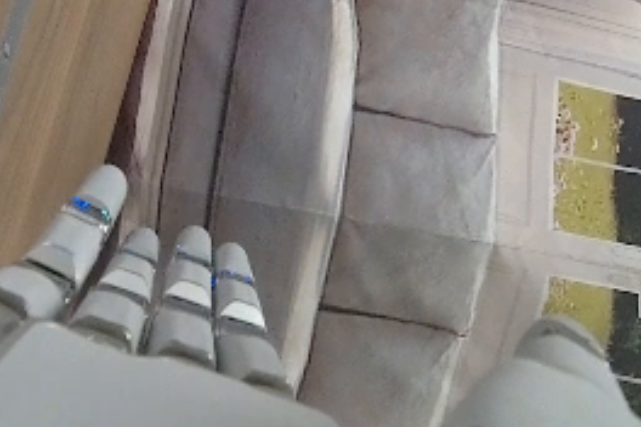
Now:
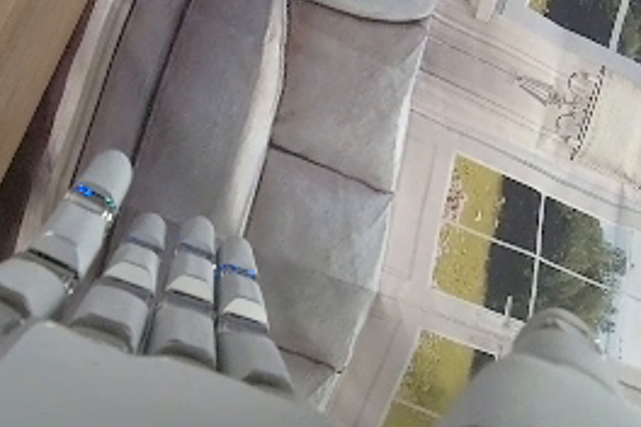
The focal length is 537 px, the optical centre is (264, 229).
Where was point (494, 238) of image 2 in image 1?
[616, 166]
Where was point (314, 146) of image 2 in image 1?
[401, 101]
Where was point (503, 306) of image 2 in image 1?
[640, 238]
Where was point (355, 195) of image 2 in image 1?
[454, 144]
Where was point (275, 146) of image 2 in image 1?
[361, 108]
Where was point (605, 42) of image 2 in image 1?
out of view
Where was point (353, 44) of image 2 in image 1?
out of view
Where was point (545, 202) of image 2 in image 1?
out of view
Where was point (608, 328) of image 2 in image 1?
out of view
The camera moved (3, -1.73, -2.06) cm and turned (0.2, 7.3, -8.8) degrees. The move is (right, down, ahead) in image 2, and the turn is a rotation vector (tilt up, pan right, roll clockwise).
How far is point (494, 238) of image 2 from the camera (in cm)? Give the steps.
Same point in image 1: (616, 166)
Lens distortion: small
Without the rotation = (616, 166) rotated by (-0.2, -7.3, 8.8) degrees = (530, 218)
Parallax in x = 530 - 494 = 36 px
Pixels from centre = 530 - 264 = 266 px
Depth = (focal length * move right - pixels from centre * move ahead) / parallax = (537 * 3 - 266 * (-2.06)) / 36 = (1611 - (-547.96)) / 36 = 2158.96 / 36 = 60.0 cm
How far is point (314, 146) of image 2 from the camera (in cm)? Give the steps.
Same point in image 1: (401, 101)
Lens distortion: small, but non-square pixels can throw off triangulation
Depth by eye: about 56.1 cm
